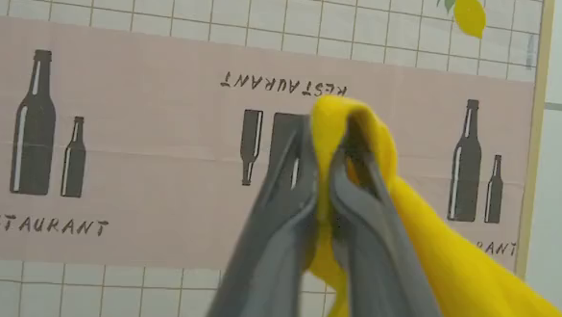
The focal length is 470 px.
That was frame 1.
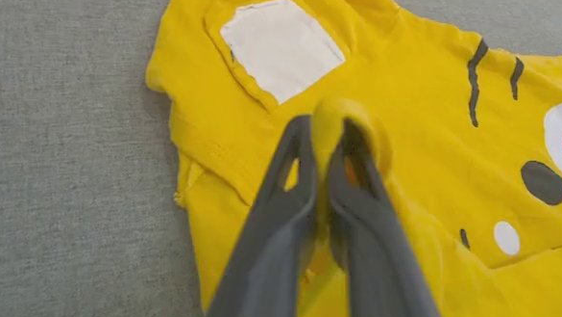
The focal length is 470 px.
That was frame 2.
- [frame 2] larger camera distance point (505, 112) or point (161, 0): point (505, 112)
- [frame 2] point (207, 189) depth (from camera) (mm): 193
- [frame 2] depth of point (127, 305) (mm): 176
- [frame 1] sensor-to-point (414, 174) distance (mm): 675
